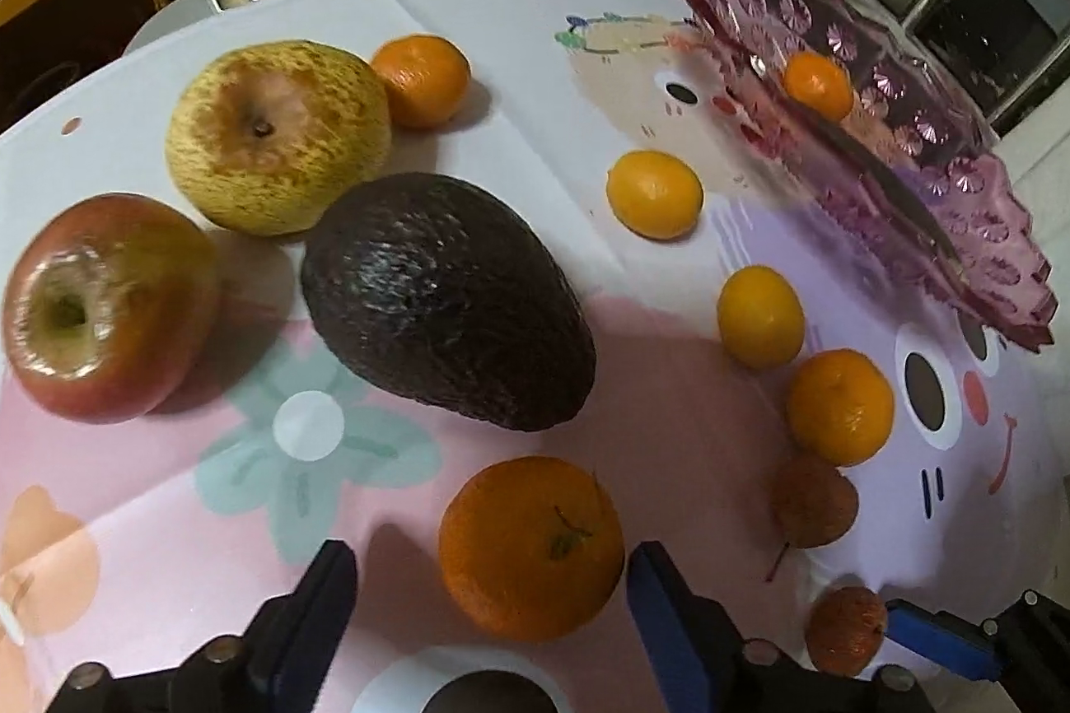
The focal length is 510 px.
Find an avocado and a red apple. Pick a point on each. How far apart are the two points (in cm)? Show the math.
Avocado: pixel (431, 289), depth: about 10.1 cm
Red apple: pixel (110, 300), depth: about 9.2 cm
Offset across the image: about 7.6 cm
Depth offset = 10.1 - 9.2 = 0.9 cm
Straight-line distance = sqrt(offset across the image^2 + depth offset^2) = sqrt(7.6^2 + 0.9^2) = 7.7 cm
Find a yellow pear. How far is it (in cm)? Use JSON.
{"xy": [280, 126], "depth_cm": 11.4}
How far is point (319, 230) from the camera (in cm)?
10.6
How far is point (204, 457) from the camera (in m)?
0.133
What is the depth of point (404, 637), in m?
0.128
